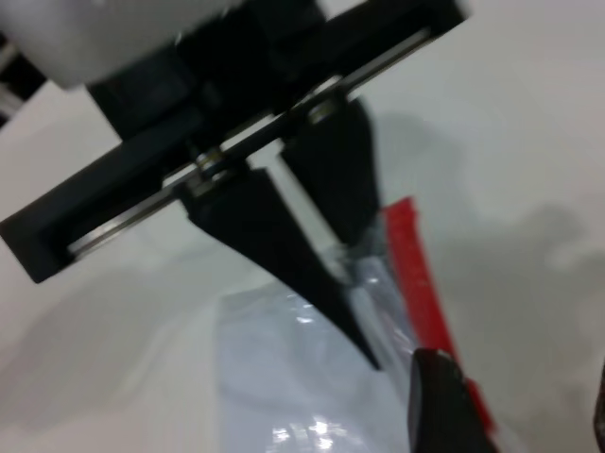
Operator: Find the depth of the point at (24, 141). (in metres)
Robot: That's 0.63 m.
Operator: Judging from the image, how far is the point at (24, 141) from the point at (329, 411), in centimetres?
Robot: Just about 50 cm.
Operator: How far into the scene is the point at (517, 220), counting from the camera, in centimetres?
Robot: 28 cm or so.
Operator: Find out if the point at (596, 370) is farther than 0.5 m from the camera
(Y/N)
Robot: N
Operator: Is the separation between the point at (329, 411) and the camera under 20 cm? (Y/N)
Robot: N
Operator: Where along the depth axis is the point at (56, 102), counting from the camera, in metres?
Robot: About 0.63 m.
